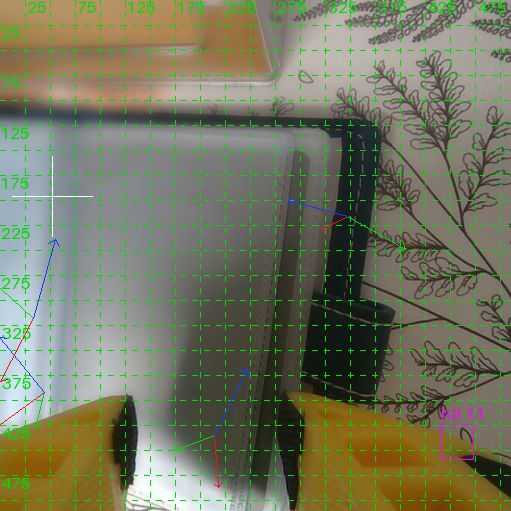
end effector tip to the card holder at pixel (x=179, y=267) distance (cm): 3.4
